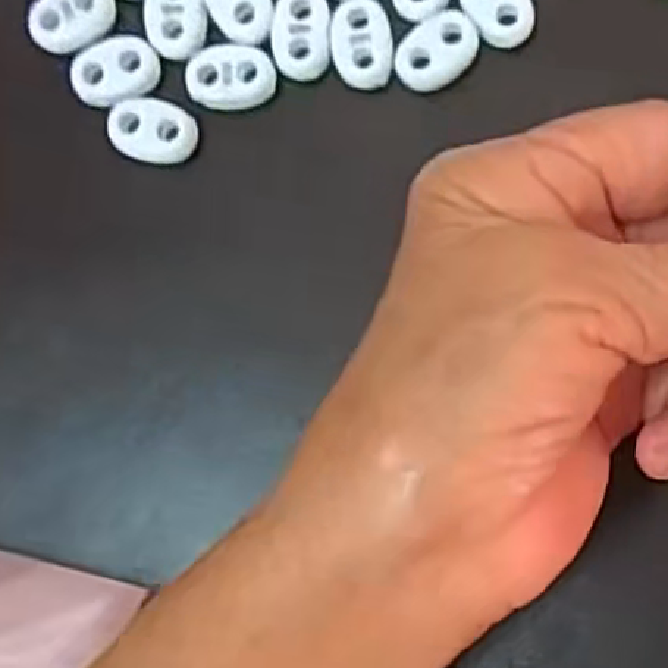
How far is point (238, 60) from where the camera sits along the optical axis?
27.5 cm

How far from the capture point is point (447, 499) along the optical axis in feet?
0.57

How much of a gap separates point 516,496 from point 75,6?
184mm

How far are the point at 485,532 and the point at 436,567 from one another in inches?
0.44

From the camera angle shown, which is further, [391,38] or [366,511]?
[391,38]

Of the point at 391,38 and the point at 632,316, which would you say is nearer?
the point at 632,316

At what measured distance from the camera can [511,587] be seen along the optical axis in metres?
0.19

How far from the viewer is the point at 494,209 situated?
19.1 cm

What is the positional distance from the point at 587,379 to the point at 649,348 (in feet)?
0.04

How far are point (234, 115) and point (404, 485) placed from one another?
0.14 meters

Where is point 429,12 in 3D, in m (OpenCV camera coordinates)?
(0.026, -0.080, 0.266)

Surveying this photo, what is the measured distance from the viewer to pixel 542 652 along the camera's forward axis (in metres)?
0.24

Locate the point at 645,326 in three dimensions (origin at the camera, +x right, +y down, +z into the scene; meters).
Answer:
(0.057, -0.002, 0.177)

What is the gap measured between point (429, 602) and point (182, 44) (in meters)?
0.17

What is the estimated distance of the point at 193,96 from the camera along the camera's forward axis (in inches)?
10.93

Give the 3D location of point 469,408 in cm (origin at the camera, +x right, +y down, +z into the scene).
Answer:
(2.4, 1.3, 17.1)

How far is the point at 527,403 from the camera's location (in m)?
0.17

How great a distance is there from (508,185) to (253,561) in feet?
0.28

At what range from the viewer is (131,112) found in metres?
0.28

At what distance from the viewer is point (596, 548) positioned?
0.777 ft
